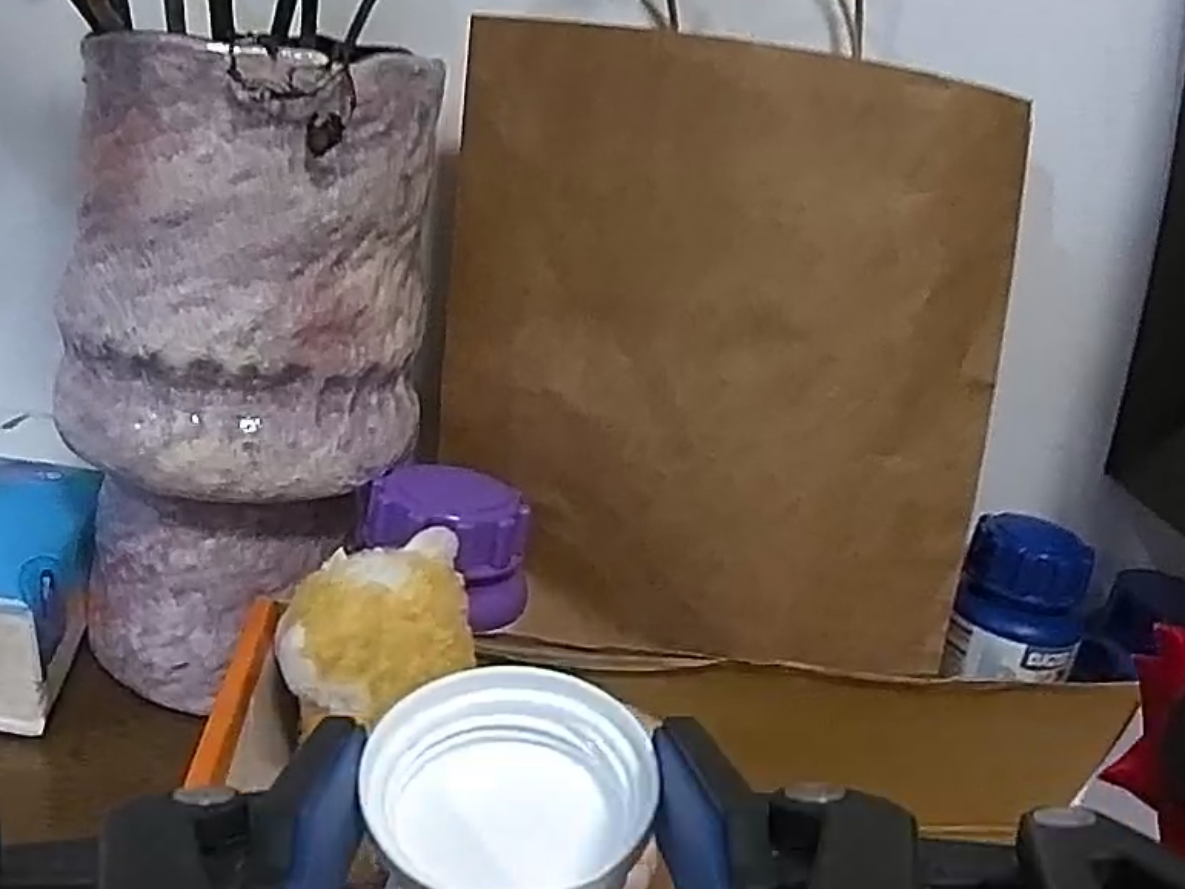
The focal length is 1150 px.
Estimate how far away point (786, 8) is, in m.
0.410
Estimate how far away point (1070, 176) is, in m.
0.417
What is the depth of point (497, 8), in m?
0.421
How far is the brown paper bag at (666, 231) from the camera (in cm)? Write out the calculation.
Actual size ≈ 19.9 cm
Endpoints: (456, 213), (1011, 263)
Size in pixels = √((1011 − 456)² + (263 − 213)²) = 557 px
Distance = focal length × actual size / size in pixels = 1150 × 19.9 / 557 = 41.1 cm
